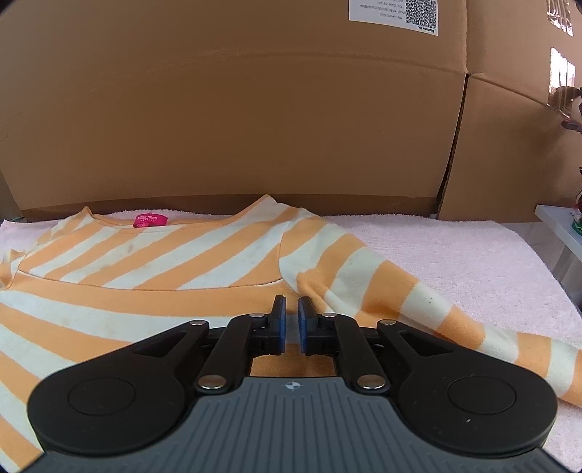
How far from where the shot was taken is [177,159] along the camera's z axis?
239 millimetres

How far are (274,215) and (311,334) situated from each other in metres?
0.176

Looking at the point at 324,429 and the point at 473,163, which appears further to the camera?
the point at 473,163

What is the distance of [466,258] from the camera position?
0.203m

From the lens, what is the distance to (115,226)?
0.828 feet

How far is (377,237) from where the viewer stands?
235mm

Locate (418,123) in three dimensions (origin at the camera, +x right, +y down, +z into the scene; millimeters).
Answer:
(112, -104, 211)

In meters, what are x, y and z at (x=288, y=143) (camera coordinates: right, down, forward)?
(-0.006, -0.084, 0.230)

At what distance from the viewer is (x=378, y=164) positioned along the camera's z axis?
0.789ft

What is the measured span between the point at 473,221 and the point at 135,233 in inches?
14.13

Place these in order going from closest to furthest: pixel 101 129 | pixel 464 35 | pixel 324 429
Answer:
pixel 324 429 < pixel 464 35 < pixel 101 129

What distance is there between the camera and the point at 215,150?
0.768ft

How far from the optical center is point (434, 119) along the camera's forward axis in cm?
20.7

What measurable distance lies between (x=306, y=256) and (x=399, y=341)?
0.128 metres

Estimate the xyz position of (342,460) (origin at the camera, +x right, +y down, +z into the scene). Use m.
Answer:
(0.008, 0.039, 0.035)

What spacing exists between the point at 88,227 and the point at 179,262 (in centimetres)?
15.3

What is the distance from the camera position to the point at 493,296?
0.163 meters

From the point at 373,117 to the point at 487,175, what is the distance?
0.153 metres

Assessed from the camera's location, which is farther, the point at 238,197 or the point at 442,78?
the point at 238,197

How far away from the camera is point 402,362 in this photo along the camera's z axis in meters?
0.063

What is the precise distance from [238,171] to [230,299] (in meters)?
0.132

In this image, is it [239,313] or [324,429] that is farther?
[239,313]

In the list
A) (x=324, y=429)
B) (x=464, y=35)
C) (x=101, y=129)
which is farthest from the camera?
(x=101, y=129)
